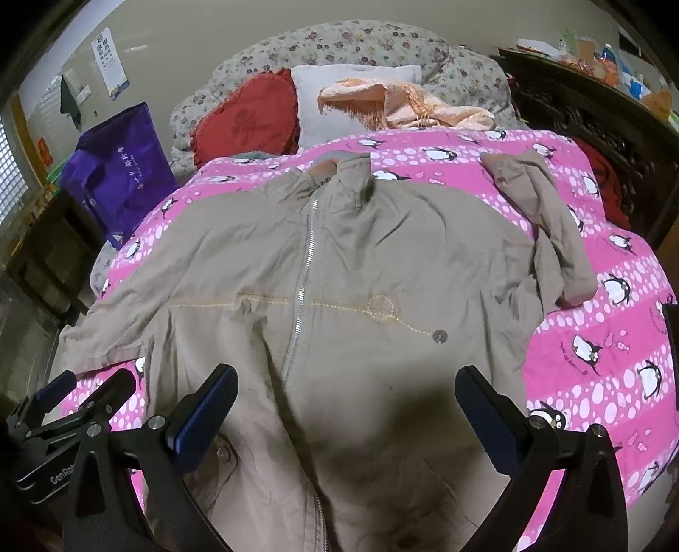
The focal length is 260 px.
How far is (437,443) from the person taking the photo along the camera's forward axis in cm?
17.5

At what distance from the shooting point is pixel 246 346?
234 mm

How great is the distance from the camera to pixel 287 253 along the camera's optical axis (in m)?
0.28

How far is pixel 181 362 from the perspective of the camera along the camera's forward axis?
0.25 metres

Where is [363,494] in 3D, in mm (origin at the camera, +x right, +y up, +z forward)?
(15, -158, 156)

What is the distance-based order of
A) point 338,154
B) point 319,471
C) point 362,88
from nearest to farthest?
point 319,471, point 338,154, point 362,88

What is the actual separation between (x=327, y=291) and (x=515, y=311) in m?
0.18

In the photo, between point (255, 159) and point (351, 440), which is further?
point (255, 159)

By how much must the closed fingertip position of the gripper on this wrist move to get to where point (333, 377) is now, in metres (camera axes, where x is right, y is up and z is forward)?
(-0.011, -0.042, 0.098)

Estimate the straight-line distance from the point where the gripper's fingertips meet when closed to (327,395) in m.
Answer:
0.11

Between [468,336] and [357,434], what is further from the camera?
[468,336]

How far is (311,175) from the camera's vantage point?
33.0cm

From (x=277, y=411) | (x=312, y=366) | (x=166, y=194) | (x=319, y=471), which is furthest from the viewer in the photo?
(x=166, y=194)

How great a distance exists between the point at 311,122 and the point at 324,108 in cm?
6.3

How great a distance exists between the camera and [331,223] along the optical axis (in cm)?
27.9

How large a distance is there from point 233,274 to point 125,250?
0.32 metres

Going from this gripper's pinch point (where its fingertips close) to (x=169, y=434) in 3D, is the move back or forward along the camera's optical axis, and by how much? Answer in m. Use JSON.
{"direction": "back", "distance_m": 0.071}

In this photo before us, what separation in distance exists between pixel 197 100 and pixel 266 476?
1.15 m

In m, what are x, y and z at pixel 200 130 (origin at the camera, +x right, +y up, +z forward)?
(-0.481, 0.533, 0.653)

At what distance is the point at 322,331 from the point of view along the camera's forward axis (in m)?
0.25

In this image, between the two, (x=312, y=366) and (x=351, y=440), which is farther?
(x=312, y=366)

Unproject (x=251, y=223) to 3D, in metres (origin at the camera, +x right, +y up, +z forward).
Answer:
(-0.113, 0.082, 0.298)

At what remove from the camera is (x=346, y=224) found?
0.28 metres

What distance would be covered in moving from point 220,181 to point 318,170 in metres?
0.18

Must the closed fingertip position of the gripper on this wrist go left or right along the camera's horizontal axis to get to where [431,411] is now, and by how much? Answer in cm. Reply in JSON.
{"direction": "right", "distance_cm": 7.2}

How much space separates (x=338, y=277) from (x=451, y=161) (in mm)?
262

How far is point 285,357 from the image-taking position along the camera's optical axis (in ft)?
0.81
